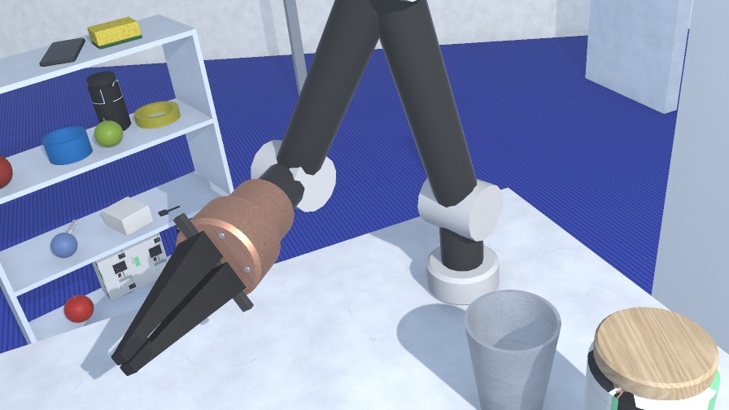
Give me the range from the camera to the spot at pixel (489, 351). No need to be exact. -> 0.53 metres
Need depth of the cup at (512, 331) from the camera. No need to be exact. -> 0.60 metres
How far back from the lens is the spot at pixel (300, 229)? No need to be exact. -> 2.34 metres
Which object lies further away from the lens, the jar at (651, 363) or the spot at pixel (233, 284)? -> The spot at pixel (233, 284)
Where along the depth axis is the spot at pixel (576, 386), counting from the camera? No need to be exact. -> 0.61 metres
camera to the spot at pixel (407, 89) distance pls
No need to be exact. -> 0.58 metres
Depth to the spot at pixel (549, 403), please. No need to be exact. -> 0.60 metres
